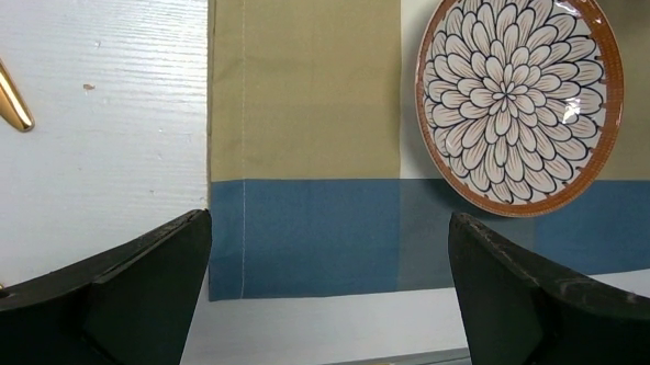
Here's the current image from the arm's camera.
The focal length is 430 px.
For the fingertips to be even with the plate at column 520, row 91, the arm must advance 213 mm.
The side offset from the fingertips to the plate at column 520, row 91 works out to 160 mm right.
